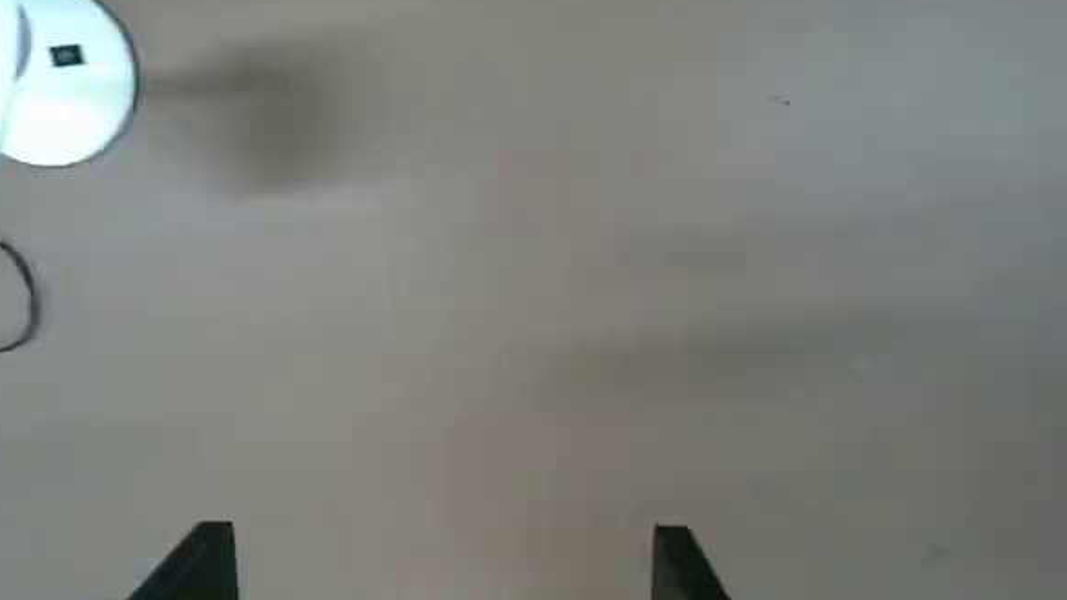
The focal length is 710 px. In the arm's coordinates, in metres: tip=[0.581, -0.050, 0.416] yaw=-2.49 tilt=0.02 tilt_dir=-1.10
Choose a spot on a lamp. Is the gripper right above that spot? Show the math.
Lamp: at (10, 66)
Spot straight below the gripper: (482, 313)
Error right in the image ~ -0.186 m
Error up in the image ~ 0.134 m
Image right, in the arm's axes = (cos(yaw), sin(yaw)) = (cos(-2.49), sin(-2.49)) = (-0.795, -0.606)
Image up, in the arm's axes = (-sin(yaw), cos(yaw)) = (0.606, -0.795)
Move = error right * image right + error up * image up = -0.186 * (-0.795, -0.606) + 0.134 * (0.606, -0.795) = (0.229, 0.006) m
Target = tip + move = (0.581, -0.050) + (0.229, 0.006) = (0.810, -0.044) m
Length of the move = sqrt(0.229**2 + 0.006**2) = 0.229 m
Lined up (within 0.02 m)? 0.229 >= 0.02, so no
